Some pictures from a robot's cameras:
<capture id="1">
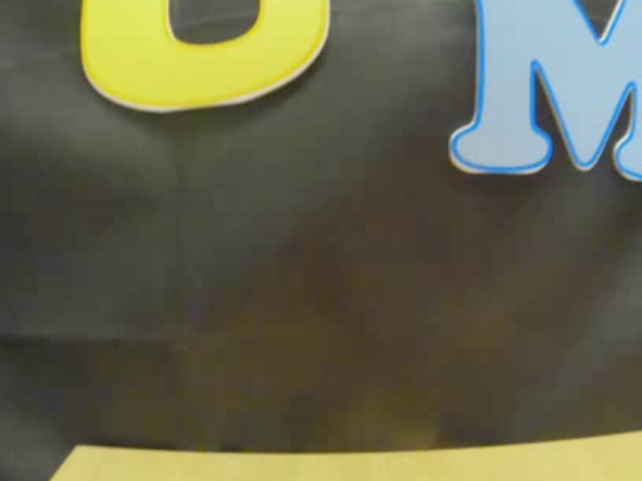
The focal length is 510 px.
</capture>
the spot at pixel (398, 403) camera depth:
21.5 inches
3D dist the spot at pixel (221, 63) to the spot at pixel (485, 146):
12.1 inches
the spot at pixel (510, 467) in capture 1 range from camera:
19.4 inches
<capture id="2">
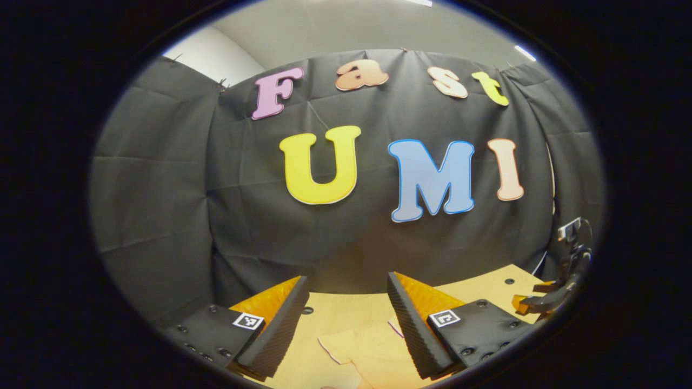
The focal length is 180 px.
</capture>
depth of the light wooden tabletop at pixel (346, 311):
20.3 inches
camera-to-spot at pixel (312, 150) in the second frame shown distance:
28.6 inches
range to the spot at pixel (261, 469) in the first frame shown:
19.7 inches
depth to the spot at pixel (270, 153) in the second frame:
29.6 inches
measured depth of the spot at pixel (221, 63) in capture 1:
20.8 inches
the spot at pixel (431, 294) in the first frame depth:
21.0 inches
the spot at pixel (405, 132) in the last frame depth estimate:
26.0 inches
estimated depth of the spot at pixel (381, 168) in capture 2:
25.5 inches
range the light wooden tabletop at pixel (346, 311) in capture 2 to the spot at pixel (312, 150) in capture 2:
30.4 inches
